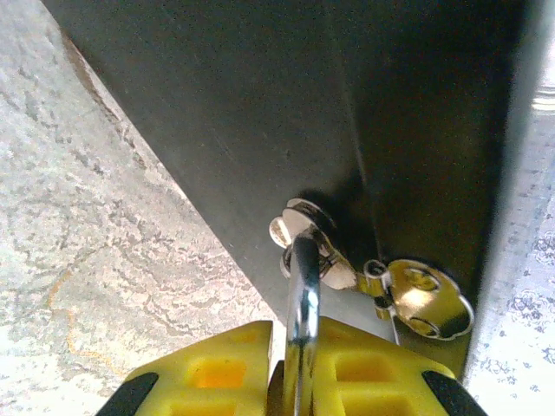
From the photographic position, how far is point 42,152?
0.249 ft

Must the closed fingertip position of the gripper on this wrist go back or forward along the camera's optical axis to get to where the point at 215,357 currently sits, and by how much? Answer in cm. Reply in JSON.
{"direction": "back", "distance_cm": 2.2}

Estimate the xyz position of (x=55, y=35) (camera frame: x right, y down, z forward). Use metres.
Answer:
(-0.047, -0.036, 0.071)

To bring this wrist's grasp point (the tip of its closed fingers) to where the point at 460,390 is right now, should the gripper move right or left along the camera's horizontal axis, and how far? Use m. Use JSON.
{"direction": "right", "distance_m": 0.029}

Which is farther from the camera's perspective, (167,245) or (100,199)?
(167,245)

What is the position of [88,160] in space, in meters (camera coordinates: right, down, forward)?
(-0.047, -0.012, 0.084)

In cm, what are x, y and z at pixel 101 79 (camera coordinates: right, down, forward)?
(-4.1, -3.1, 8.0)

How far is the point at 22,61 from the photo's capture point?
0.069 meters

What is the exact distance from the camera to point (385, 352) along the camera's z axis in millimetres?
70

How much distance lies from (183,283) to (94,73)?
0.239 feet

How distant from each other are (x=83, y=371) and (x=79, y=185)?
0.058 metres

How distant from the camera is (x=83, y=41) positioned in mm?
73

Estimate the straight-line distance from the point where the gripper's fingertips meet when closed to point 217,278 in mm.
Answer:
49

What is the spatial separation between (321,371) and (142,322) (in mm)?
72

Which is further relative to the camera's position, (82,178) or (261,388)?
(82,178)

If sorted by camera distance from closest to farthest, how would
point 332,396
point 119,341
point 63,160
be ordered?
point 332,396 < point 63,160 < point 119,341

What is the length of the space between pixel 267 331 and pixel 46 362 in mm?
62

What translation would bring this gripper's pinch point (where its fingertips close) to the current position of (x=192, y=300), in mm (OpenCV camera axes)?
(-33, 0, 34)

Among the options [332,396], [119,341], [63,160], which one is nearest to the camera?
[332,396]

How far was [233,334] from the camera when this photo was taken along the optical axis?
8.0 cm

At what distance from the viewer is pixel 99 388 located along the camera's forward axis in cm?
10.7

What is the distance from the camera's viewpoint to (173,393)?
0.059 metres

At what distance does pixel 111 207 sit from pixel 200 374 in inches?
1.97

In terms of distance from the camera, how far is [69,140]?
7.9cm

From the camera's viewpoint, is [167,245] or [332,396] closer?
[332,396]

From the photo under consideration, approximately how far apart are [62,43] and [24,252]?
4.8 cm

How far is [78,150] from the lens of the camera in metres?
0.082
